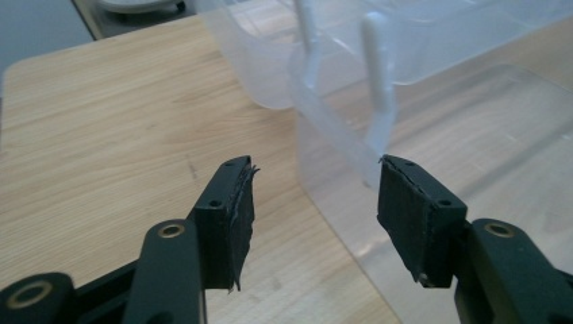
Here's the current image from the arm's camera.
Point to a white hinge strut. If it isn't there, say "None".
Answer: (377, 87)
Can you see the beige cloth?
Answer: no
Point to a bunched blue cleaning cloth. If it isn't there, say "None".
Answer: None
